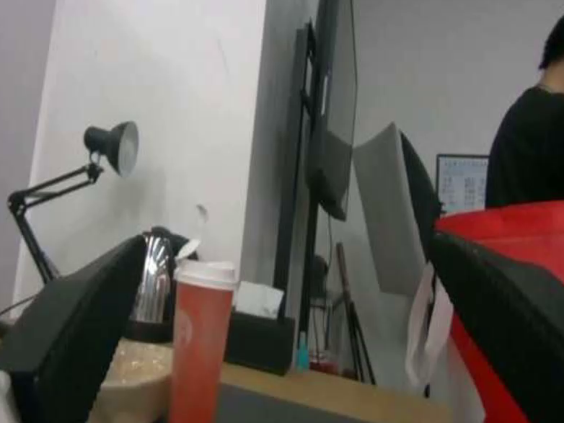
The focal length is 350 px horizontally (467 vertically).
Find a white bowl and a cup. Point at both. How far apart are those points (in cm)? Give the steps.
White bowl: at (133, 398), depth ≈ 44.7 cm
Cup: at (205, 282), depth ≈ 44.2 cm
Gap in the image plane ≈ 14.6 cm
Depth gap = 44.7 - 44.2 = 0.5 cm
Straight-line distance = √(gap in the image plane² + depth gap²) = √(14.6² + 0.5²) = 14.6 cm
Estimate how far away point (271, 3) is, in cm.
112.5
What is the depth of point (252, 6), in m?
1.09
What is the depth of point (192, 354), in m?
0.45
